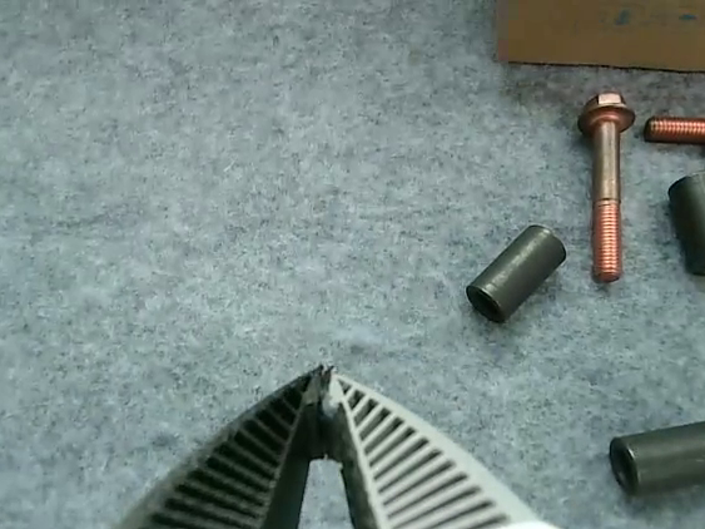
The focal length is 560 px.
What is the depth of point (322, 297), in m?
0.213
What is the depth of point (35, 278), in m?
0.225
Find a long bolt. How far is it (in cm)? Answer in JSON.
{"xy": [605, 187], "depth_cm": 21.4}
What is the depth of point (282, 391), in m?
0.120
